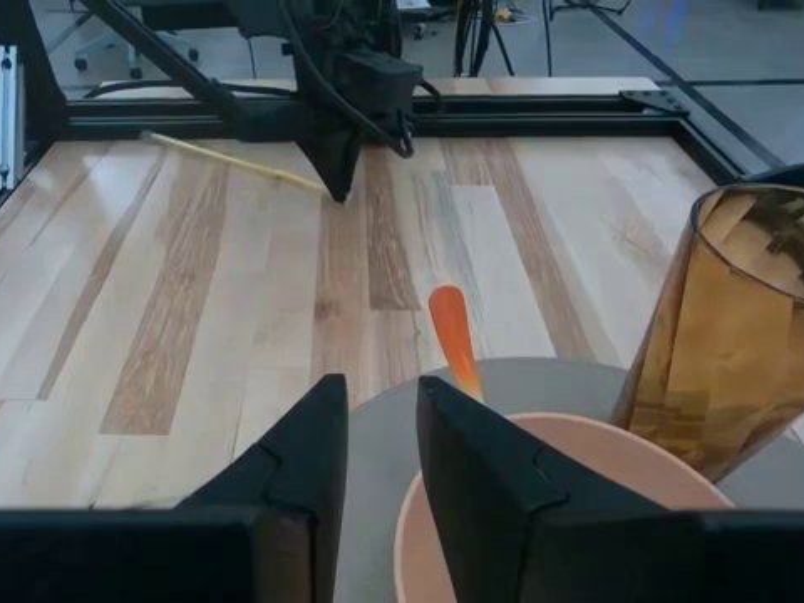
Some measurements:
- What's the spacing between the jaw tips and the amber cup? Answer in cm.
- 19 cm
